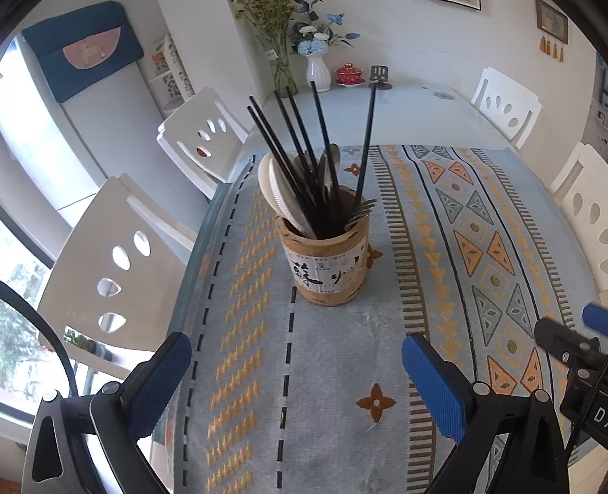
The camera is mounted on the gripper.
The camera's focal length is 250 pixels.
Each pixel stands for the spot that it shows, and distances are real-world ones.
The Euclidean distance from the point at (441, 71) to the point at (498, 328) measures 1056 millimetres.
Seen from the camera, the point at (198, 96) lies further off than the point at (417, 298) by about 323 millimetres.
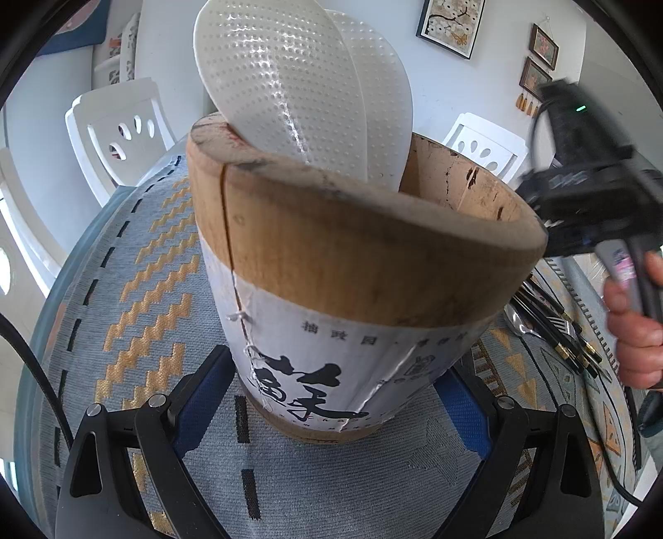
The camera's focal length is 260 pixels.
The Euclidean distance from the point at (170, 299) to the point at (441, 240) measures 167 millimetres.
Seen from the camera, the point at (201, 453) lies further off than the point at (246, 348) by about 22 millimetres.
